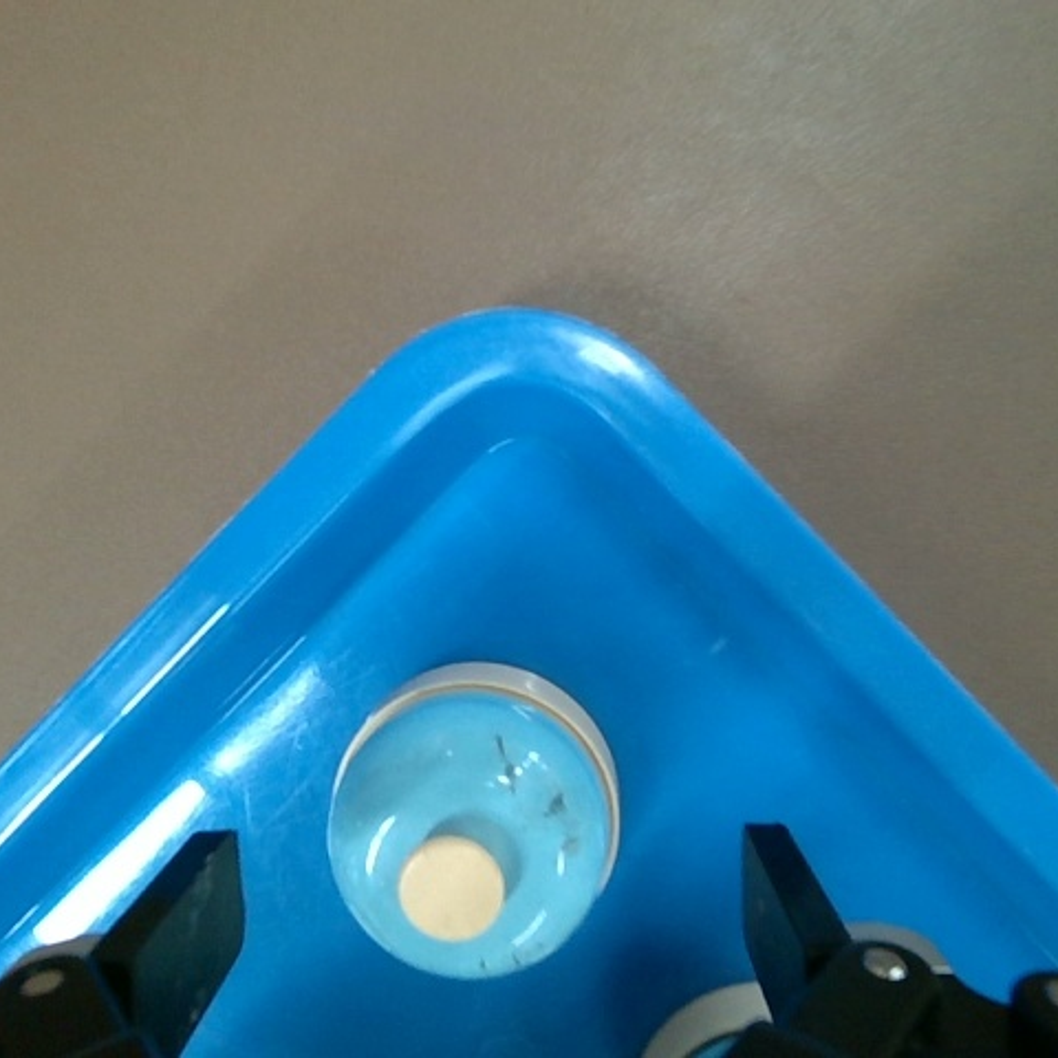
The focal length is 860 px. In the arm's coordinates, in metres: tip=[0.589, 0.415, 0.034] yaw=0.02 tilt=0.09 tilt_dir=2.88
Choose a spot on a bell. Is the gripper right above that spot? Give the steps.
Bell: pixel (472, 823)
Spot straight below the gripper: (491, 842)
Gap right in the image ≈ -0.003 m
Gap up in the image ≈ 0.005 m
Image right, in the arm's axes = (cos(yaw), sin(yaw)) = (cos(0.02), sin(0.02)) = (1.000, 0.020)
Image up, in the arm's axes = (-sin(yaw), cos(yaw)) = (-0.020, 1.000)
Move = gap right × image right + gap up × image up = -0.003 × (1.000, 0.020) + 0.005 × (-0.020, 1.000) = (-0.003, 0.005) m
Target = tip + move = (0.589, 0.415) + (-0.003, 0.005) = (0.586, 0.420) m
Length of the move = √((-0.003)² + 0.005²) = 0.006 m
Lined up (within 0.02 m)? 0.006 < 0.02, so yes
